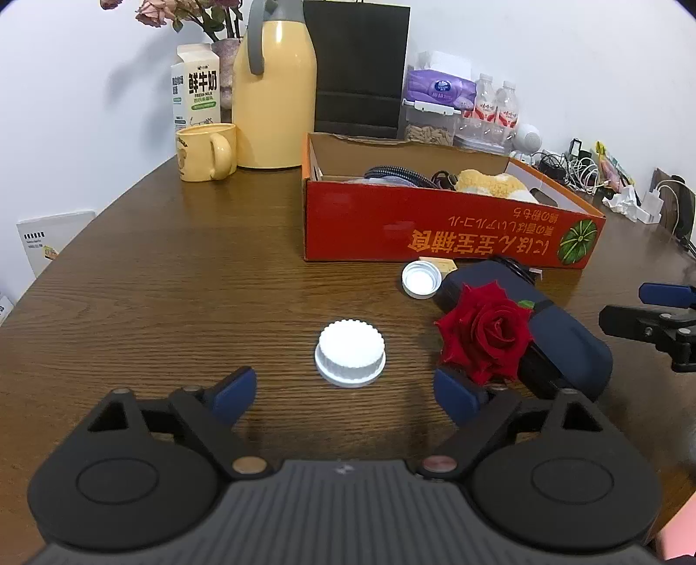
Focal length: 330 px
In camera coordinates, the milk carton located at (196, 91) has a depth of 45 cm.
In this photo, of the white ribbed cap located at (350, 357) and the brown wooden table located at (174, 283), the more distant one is the brown wooden table.
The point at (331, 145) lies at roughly 42 cm from the camera.
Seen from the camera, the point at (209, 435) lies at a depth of 7 cm.
